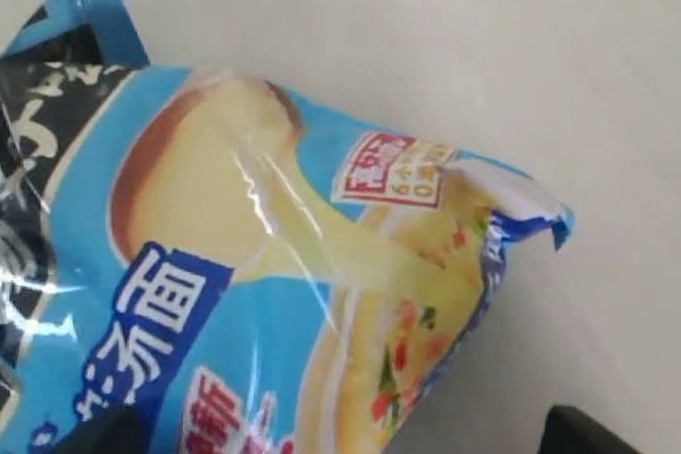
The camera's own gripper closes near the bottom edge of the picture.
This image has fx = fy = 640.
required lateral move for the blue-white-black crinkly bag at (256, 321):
left
